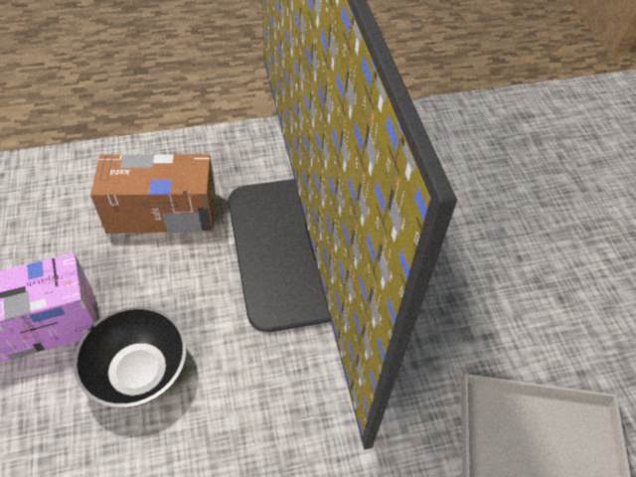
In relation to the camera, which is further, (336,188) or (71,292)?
(71,292)

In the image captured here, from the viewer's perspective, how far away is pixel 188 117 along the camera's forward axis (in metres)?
2.235

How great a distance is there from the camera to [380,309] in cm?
40.5

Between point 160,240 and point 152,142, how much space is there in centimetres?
17.7

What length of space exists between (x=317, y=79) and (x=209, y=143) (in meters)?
0.398

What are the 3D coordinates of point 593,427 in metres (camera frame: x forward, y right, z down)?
(0.635, 0.288, 0.198)

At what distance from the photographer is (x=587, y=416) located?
64.2 centimetres

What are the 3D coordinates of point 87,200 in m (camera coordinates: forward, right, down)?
(0.796, -0.301, -0.050)

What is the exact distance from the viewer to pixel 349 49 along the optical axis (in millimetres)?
383

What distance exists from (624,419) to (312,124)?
17.82 inches

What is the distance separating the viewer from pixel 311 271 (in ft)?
2.395

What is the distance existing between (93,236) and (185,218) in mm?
121

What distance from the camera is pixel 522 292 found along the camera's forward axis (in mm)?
736

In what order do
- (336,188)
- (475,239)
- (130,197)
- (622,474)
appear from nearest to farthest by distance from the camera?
1. (336,188)
2. (622,474)
3. (130,197)
4. (475,239)

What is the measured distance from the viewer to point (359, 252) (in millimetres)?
442

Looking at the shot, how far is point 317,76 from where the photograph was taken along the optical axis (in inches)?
19.56

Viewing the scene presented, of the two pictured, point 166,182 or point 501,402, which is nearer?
point 501,402
